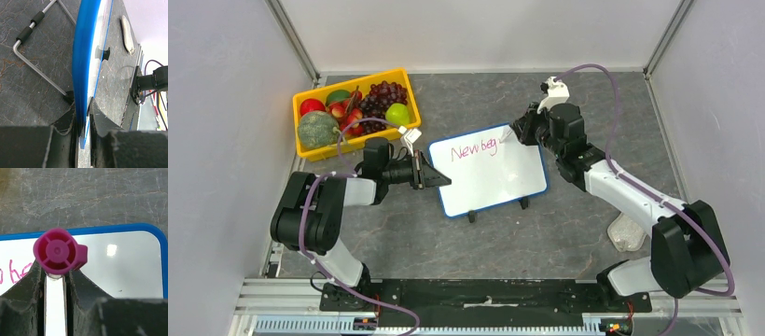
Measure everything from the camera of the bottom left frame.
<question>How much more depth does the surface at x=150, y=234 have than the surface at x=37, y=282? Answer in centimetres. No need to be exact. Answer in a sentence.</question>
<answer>The gap is 9 centimeters.</answer>
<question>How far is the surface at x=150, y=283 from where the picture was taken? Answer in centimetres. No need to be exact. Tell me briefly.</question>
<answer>Around 20 centimeters.</answer>
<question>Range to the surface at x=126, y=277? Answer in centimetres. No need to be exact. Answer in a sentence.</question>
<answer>The surface at x=126, y=277 sits about 20 centimeters away.</answer>
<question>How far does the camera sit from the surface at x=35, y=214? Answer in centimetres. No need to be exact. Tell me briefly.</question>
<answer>Around 39 centimeters.</answer>
